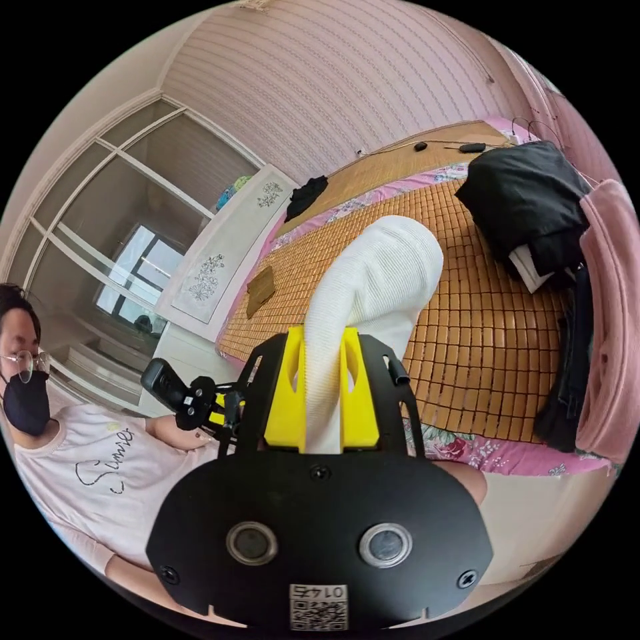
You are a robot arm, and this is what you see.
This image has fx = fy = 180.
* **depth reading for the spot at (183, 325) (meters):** 1.186
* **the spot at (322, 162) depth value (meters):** 1.469
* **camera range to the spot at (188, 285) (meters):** 1.203
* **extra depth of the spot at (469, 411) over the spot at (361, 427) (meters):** 0.177
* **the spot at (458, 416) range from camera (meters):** 0.248
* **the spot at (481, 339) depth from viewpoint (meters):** 0.274
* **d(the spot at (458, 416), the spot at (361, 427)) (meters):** 0.318
